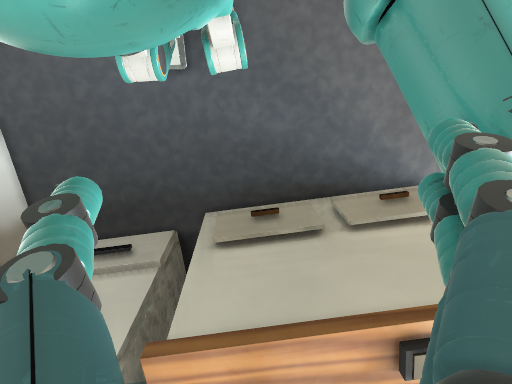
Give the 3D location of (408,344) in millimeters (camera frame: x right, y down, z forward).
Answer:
(275, 275, 561)

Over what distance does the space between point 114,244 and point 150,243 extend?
156 millimetres

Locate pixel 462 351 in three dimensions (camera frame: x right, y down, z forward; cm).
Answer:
(2.9, 2.2, 4.3)

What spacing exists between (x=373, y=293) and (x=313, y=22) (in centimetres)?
95.5

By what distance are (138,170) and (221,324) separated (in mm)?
816

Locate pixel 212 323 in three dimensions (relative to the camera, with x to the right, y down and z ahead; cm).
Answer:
(-9.2, 27.9, 66.2)

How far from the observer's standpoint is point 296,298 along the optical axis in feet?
2.32

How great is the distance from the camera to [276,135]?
4.095 feet

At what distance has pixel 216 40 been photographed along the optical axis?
71.6 centimetres

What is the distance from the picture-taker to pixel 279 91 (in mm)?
1200

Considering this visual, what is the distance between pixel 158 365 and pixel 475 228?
0.62 metres

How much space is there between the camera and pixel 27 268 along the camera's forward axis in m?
0.08

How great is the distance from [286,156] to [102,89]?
748mm

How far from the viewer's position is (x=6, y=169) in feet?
3.92

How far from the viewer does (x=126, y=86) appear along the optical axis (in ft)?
3.84

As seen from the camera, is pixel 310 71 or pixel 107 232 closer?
pixel 310 71

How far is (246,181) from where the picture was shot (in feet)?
4.26

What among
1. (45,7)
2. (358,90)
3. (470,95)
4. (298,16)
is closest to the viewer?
(470,95)

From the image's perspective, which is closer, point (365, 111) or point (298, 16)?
point (298, 16)

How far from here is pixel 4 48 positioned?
111.4 cm

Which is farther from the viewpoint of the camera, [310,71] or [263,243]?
[310,71]

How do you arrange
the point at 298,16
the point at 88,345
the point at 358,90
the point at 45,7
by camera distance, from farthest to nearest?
1. the point at 358,90
2. the point at 298,16
3. the point at 45,7
4. the point at 88,345

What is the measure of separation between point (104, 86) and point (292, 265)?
948 mm
